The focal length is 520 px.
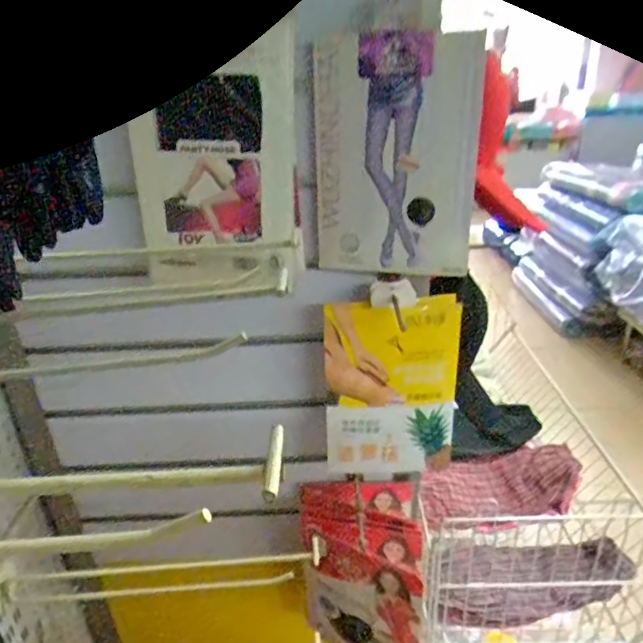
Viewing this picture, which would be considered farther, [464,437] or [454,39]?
[464,437]

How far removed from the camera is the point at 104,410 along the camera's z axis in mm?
769

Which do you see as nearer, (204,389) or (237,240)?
(237,240)

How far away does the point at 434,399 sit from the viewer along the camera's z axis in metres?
0.651

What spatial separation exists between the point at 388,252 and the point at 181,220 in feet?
0.751

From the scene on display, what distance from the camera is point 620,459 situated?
2233mm

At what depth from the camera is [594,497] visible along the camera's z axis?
3.405 ft

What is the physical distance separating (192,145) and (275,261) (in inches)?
5.50

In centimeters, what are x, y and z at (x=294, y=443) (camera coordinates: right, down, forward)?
(-3.8, 17.5, 74.5)

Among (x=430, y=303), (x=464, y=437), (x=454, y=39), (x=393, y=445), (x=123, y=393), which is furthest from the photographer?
(x=464, y=437)

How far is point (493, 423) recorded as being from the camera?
46.83 inches

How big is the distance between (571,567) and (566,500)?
180 millimetres

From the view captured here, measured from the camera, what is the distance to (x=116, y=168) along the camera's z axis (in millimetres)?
622

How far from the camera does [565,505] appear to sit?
1.071 m

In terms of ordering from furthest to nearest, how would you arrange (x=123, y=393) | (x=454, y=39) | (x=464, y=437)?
(x=464, y=437) → (x=123, y=393) → (x=454, y=39)

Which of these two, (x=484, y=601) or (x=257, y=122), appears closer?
(x=257, y=122)

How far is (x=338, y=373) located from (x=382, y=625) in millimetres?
367

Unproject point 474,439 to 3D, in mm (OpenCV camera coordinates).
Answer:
(342, 262, 1160)

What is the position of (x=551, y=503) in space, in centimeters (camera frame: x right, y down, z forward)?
(47.1, 37.2, 106.7)

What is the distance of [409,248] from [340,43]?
0.723 ft

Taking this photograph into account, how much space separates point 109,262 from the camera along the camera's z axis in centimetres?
57.0

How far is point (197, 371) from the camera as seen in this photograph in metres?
0.739

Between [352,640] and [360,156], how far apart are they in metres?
0.686
